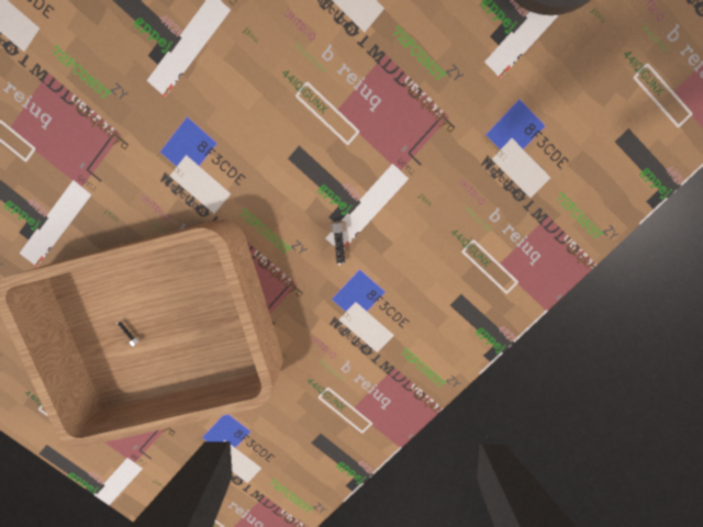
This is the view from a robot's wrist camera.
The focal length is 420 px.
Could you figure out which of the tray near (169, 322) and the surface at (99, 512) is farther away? The surface at (99, 512).
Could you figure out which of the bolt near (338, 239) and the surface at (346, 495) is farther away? The surface at (346, 495).
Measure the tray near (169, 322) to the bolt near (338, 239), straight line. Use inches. 6.4 in.
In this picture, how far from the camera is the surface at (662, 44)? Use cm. 30.9 cm.
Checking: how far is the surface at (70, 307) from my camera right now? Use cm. 35.5 cm.
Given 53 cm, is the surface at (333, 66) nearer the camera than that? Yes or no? Yes.
